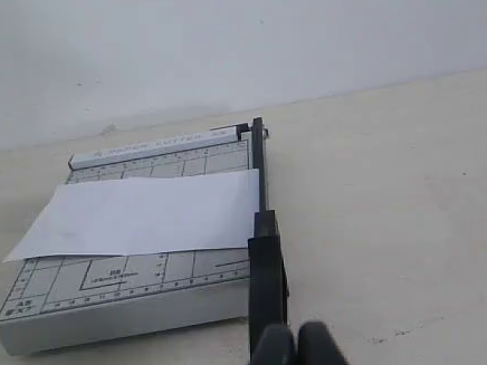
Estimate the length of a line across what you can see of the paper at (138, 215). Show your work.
Physical size: about 18.9 cm
Edges: (33, 222), (257, 208)
Size in the image = sqrt((257 - 33)^2 + (222 - 208)^2) = 224 px
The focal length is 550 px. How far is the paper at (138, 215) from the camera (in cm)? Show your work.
Depth = focal length * physical size / size in the image = 550 * 18.9 / 224 = 46.4 cm
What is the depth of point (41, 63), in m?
0.620
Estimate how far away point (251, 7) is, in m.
0.598
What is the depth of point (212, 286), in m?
0.355
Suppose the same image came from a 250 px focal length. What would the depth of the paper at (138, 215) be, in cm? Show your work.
Depth = focal length * physical size / size in the image = 250 * 18.9 / 224 = 21.1 cm
